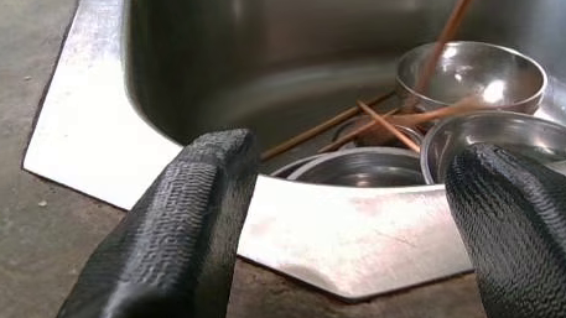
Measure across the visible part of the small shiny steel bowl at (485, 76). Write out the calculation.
Physical size ~ 14.3 cm
Edges: (398, 73), (546, 79)
Size in the image = sqrt((546 - 398)**2 + (79 - 73)**2) = 148 px
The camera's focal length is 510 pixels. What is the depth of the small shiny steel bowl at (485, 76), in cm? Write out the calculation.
Depth = focal length * physical size / size in the image = 510 * 14.3 / 148 = 49.3 cm
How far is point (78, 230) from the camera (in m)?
0.122
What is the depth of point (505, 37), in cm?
57.6
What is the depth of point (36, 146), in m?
0.154
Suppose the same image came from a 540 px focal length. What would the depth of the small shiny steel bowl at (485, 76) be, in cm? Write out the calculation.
Depth = focal length * physical size / size in the image = 540 * 14.3 / 148 = 52.2 cm
